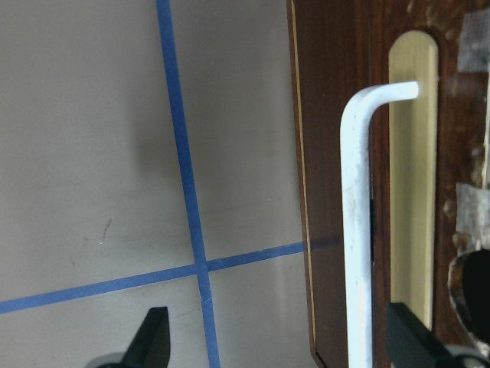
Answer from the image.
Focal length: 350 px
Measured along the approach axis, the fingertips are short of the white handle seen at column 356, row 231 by 0.4 in.
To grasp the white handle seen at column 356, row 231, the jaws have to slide right.
